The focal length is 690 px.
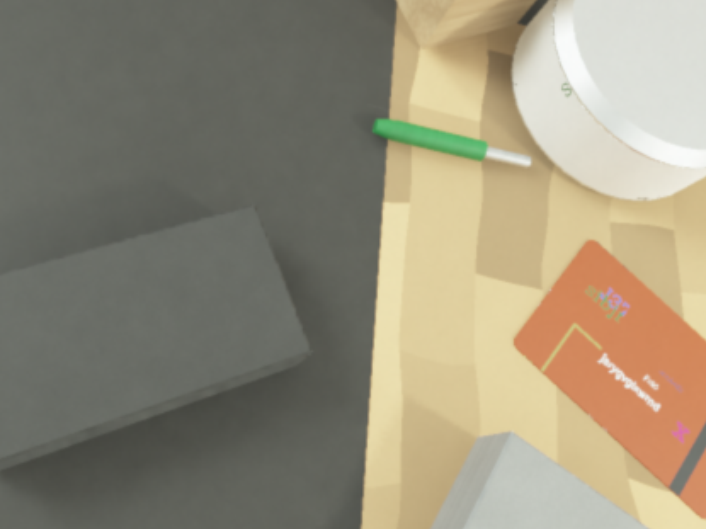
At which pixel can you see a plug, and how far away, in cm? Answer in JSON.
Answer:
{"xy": [444, 142], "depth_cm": 24.0}

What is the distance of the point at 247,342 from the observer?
7.14 inches

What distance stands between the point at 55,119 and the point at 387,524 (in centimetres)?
15.8

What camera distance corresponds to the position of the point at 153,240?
18.2 centimetres

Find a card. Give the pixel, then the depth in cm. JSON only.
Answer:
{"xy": [645, 376], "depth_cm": 24.2}

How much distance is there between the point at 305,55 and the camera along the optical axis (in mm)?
243

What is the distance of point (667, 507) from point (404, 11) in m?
0.193

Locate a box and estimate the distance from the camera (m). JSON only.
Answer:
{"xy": [114, 335], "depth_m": 0.171}

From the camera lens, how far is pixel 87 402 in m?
0.164

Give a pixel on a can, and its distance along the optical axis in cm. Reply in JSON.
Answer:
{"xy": [642, 77], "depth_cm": 23.7}

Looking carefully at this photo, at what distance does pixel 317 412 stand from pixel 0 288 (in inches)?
3.73

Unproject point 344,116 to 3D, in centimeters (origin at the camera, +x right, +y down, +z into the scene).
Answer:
(-0.3, -5.1, 23.9)

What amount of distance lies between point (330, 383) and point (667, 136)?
13.4 cm

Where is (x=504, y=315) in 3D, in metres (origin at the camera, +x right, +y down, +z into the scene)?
(0.050, 0.017, 0.234)

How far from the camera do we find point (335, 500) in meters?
0.197

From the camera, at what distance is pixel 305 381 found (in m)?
0.205

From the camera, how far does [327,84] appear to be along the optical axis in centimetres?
24.2

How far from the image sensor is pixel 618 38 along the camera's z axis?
240 mm
